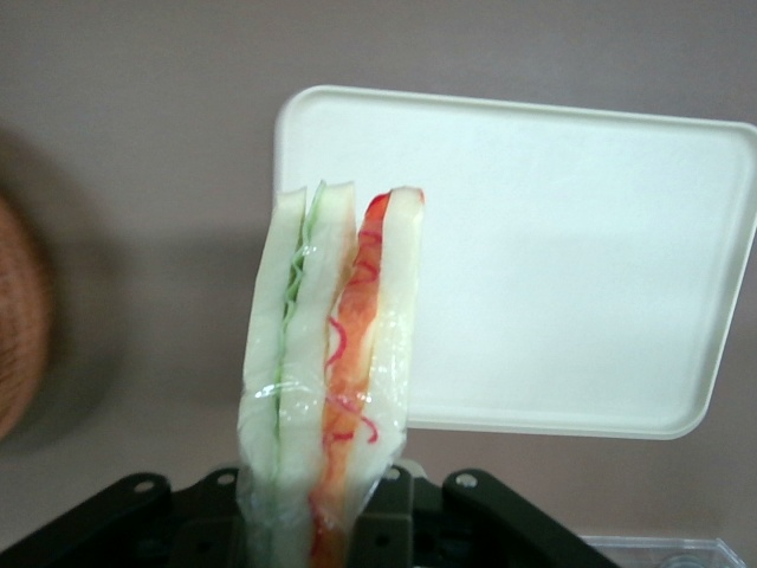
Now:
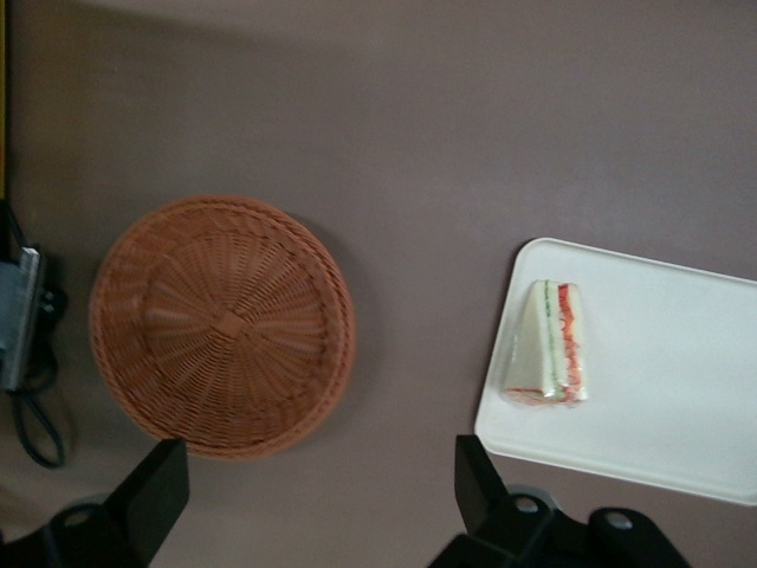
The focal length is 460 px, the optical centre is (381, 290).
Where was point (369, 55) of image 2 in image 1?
out of view
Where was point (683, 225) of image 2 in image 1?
[534, 39]
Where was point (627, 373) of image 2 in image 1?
[481, 281]
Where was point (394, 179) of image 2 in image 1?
[64, 20]
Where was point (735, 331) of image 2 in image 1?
[629, 198]
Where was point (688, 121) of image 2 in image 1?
out of view
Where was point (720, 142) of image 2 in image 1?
out of view
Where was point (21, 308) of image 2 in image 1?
out of view
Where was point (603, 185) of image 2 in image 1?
out of view
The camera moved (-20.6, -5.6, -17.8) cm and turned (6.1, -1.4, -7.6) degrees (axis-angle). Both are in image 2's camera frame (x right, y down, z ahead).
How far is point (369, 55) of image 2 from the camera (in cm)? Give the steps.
Same point in image 1: out of view, so can't triangulate
Depth ≈ 51.1 cm
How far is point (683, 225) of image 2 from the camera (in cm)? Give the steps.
Same point in image 1: (534, 39)
Lens distortion: small
Without the rotation = (534, 39) rotated by (-6.1, 1.4, 7.6) degrees = (566, 119)
Disparity in x = 566 - 683 = -117 px
Pixels from centre = 566 - 381 = 185 px
Depth = (focal length * move right - pixels from centre * move ahead) / disparity = (460 * (-20.6) - 185 * (-17.8)) / (-117) = (-9476 - (-3293)) / (-117) = -6183 / (-117) = 52.8 cm
